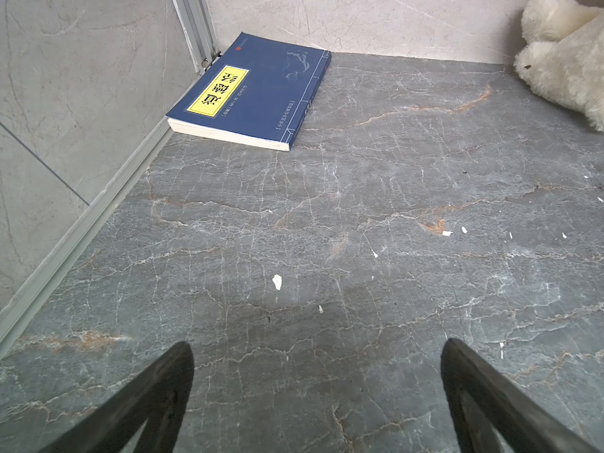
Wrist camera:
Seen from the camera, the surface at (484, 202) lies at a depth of 0.198 metres.
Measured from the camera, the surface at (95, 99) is 0.273 metres away.
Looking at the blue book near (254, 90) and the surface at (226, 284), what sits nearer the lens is the surface at (226, 284).
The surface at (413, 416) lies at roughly 0.132 metres from the camera.
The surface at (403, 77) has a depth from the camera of 0.304 metres.
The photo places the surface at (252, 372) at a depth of 0.149 metres.
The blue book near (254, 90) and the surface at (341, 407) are 0.288 metres apart.
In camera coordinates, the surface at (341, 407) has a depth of 0.137 metres.
